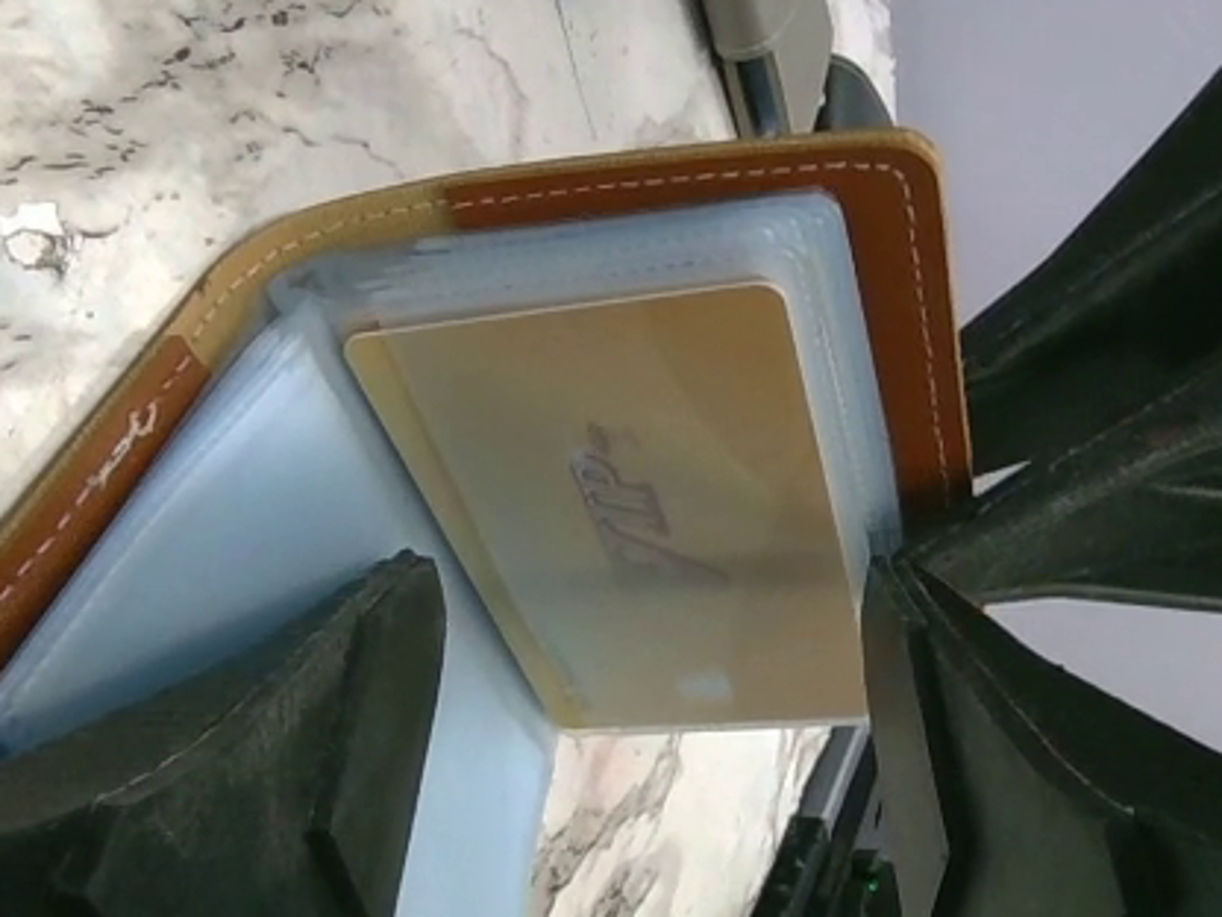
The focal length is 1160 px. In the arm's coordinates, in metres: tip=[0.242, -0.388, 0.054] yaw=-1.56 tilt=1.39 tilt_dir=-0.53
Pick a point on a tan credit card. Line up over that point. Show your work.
Tan credit card: at (615, 457)
Where the gripper would land: (366, 587)
Gap right in the image ≈ -0.006 m (measured parallel to the ground, though from here the point appears right of the landing spot)
Gap up in the image ≈ 0.016 m
Image right, in the arm's axes = (cos(yaw), sin(yaw)) = (cos(-1.56), sin(-1.56)) = (0.011, -1.000)
Image up, in the arm's axes = (-sin(yaw), cos(yaw)) = (1.000, 0.011)
Move = gap right × image right + gap up × image up = -0.006 × (0.011, -1.000) + 0.016 × (1.000, 0.011) = (0.016, 0.006) m
Goal = tip + move = (0.242, -0.388) + (0.016, 0.006) = (0.258, -0.382) m
Distance to move = √(0.016² + 0.006²) = 0.017 m
Lined up before the move (within 0.02 m)? 0.017 < 0.02, so yes
